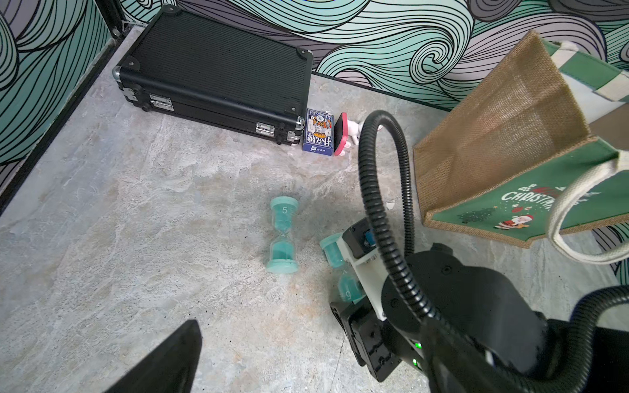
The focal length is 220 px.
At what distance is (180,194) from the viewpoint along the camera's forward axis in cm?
33.7

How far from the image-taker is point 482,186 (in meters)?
0.33

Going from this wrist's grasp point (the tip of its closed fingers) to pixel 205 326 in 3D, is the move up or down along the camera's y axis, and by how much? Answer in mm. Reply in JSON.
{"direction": "down", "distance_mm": 97}

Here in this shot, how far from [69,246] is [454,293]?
0.42m

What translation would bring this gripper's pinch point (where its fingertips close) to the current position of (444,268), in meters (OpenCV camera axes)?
(0.090, -0.008, 0.051)

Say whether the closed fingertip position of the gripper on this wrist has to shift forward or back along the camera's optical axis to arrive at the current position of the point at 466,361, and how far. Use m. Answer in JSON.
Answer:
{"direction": "back", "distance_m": 0.026}

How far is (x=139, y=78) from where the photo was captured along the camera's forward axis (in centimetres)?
33.4

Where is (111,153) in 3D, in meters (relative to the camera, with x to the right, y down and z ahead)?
(-0.305, -0.068, 0.338)

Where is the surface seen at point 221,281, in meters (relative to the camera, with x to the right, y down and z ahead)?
(-0.121, 0.104, 0.302)

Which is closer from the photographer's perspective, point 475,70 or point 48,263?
point 48,263

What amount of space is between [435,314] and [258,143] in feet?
1.23

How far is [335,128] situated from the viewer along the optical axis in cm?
44.5

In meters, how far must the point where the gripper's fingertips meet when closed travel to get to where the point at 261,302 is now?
0.23

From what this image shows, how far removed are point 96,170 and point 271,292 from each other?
306 millimetres

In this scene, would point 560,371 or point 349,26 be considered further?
point 349,26

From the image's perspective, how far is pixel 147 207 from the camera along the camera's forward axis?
1.044 feet

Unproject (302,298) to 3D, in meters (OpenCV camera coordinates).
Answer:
(-0.011, 0.131, 0.317)

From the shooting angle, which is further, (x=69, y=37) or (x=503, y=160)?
(x=69, y=37)

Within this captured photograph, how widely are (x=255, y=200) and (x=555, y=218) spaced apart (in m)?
0.39

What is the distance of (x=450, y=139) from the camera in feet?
1.30

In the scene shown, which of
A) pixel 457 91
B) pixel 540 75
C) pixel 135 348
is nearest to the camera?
pixel 135 348

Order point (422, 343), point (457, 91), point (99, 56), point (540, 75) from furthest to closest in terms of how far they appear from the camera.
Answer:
point (457, 91)
point (99, 56)
point (540, 75)
point (422, 343)

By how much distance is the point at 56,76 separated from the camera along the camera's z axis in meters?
0.37

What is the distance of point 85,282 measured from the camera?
267 millimetres

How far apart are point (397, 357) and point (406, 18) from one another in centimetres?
59.2

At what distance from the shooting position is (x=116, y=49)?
428 mm

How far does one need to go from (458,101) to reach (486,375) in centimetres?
74.6
